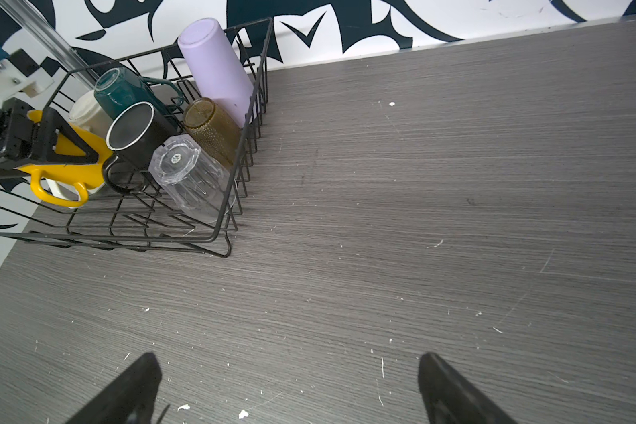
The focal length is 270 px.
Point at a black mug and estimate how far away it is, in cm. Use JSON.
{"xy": [140, 131], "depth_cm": 35.0}
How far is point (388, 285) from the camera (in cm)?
29.4
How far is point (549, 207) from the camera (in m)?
0.277
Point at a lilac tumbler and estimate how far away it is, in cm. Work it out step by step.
Position in the image: (223, 81)
Opposite edges: (197, 86), (240, 62)
Size in the image = sqrt((240 - 197)^2 + (86 - 62)^2) = 49 px
Real size ≈ 6.8 cm
Depth = focal length * real size / size in the image = 270 * 6.8 / 49 = 37.5 cm
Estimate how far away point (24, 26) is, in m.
0.586
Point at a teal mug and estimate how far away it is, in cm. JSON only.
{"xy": [121, 89], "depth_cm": 40.4}
